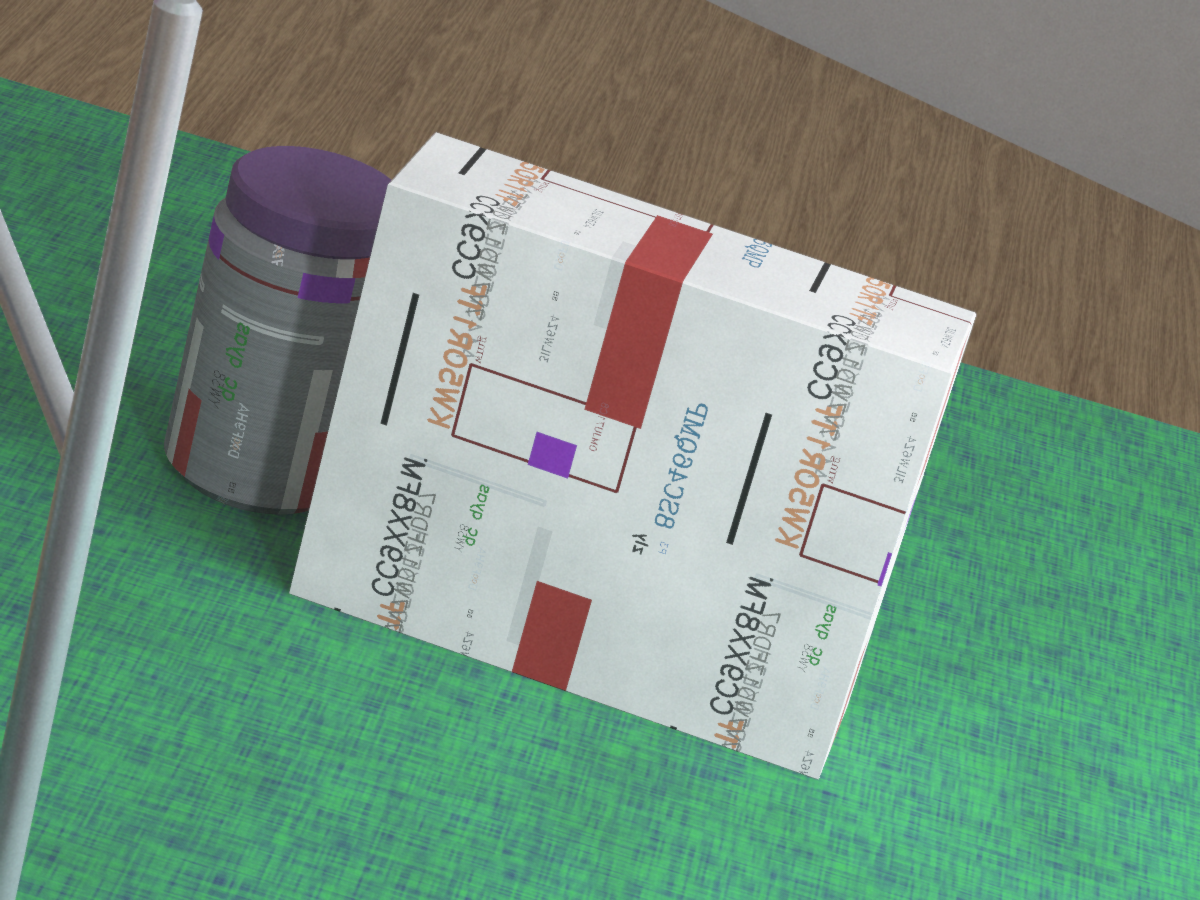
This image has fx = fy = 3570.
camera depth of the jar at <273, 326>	129 centimeters
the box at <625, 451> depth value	123 centimeters
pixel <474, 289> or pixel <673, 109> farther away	Pixel <673, 109>
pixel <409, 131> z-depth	404 centimeters
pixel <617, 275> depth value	120 centimeters
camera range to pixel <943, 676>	135 centimeters
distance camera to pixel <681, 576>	124 centimeters
